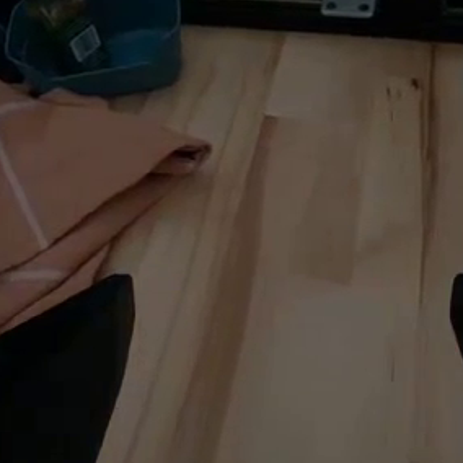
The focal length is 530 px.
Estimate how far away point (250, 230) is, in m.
0.401
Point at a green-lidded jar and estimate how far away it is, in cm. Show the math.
Position in the image: (56, 4)
Endpoints: (40, 27), (85, 5)
Apparent size = sqrt((85 - 40)**2 + (27 - 5)**2) = 50 px
Physical size ~ 4.3 cm
Distance from the camera = focal length * physical size / apparent size = 530 * 4.3 / 50 = 45.6 cm
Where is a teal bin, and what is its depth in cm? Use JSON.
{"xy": [132, 2], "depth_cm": 52.8}
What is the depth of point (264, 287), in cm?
37.3
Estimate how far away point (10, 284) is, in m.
0.371
